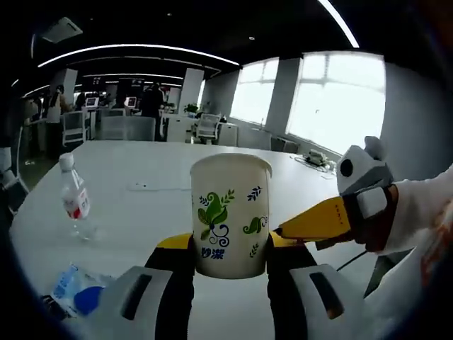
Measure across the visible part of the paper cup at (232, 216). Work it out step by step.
Actual size ≈ 5.0 cm
Edges: (192, 216), (268, 216)
Apparent size = 268 - 192 = 76 px
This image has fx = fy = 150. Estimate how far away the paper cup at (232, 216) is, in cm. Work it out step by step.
Distance from the camera = focal length × actual size / apparent size = 150 × 5.0 / 76 = 9.9 cm
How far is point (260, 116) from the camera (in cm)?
339.0
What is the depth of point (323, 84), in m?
1.928
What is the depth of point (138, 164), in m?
0.541
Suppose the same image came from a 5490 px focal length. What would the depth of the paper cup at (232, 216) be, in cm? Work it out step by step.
Distance from the camera = focal length × actual size / apparent size = 5490 × 5.0 / 76 = 361.2 cm
